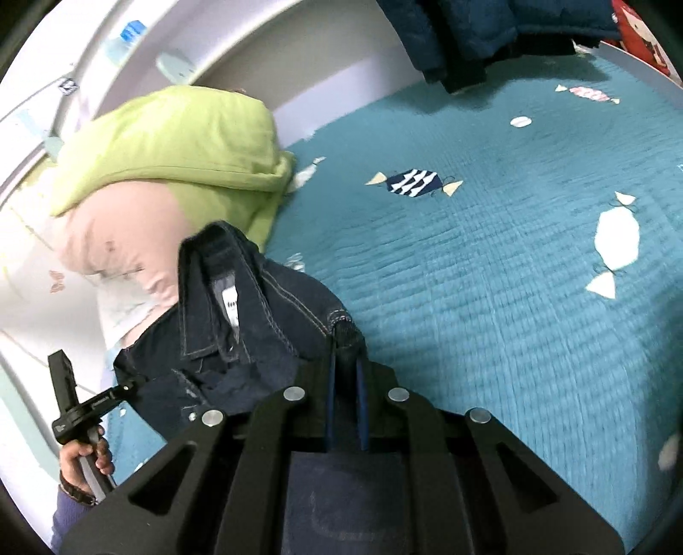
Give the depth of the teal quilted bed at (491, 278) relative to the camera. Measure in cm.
25.6
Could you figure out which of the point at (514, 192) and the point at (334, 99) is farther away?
point at (334, 99)
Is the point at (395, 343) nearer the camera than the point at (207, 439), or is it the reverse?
point at (207, 439)
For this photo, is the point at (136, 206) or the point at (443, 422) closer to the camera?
point at (443, 422)
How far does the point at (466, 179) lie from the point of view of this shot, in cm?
34.0
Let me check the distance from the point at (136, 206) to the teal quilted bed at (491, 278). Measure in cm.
51.8
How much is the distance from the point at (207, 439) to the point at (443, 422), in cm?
6.4
